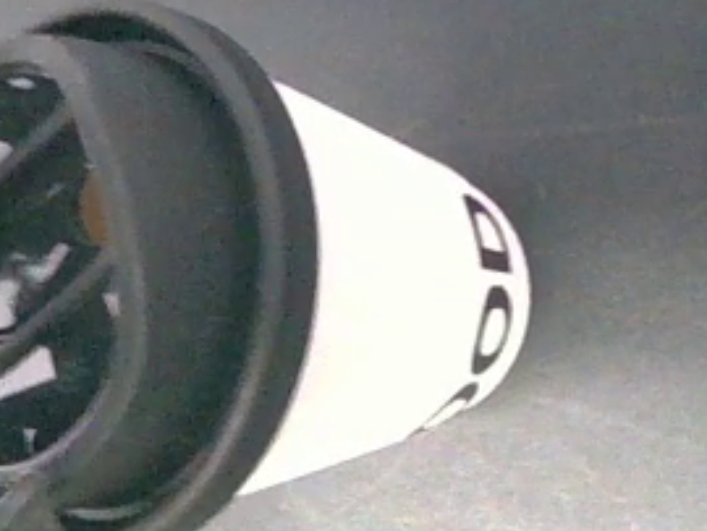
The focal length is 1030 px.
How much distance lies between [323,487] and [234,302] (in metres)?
0.136

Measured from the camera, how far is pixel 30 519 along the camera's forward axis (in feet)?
0.289

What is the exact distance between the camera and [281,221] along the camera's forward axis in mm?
143

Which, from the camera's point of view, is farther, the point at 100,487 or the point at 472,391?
the point at 472,391

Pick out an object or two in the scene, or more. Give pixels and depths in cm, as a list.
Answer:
- lidded cup (367, 309): 16.9 cm

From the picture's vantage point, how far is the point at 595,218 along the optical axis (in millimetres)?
229

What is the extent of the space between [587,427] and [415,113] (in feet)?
0.288

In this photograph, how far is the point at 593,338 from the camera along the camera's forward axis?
0.228 metres

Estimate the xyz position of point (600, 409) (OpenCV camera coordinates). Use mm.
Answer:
(54, 31, 226)

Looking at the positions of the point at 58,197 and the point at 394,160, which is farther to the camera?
the point at 394,160

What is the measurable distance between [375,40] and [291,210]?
5.24 inches

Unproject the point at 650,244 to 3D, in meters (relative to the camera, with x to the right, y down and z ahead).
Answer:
(0.065, -0.005, 0.222)

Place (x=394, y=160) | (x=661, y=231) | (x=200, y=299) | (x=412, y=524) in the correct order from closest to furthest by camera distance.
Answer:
1. (x=200, y=299)
2. (x=394, y=160)
3. (x=661, y=231)
4. (x=412, y=524)

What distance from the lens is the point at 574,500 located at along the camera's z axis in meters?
0.229

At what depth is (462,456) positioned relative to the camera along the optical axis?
0.802ft

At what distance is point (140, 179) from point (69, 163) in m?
0.022

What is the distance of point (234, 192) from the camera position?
0.474 ft

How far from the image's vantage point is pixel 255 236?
144 millimetres
